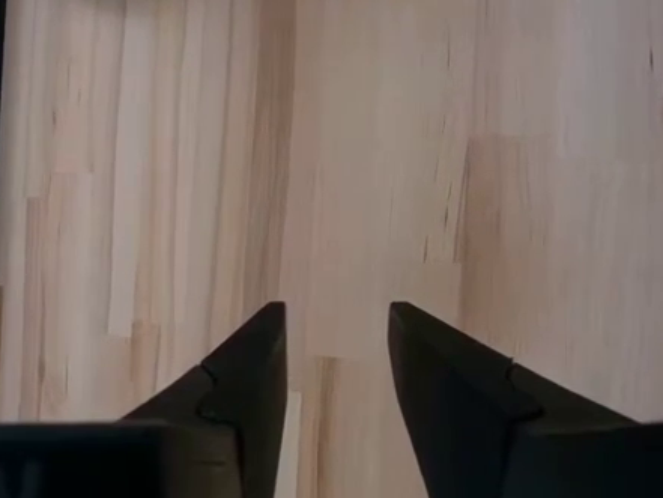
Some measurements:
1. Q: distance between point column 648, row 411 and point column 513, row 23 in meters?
0.221m
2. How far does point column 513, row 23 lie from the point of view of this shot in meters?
0.281m
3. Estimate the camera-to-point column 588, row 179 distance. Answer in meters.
0.270m
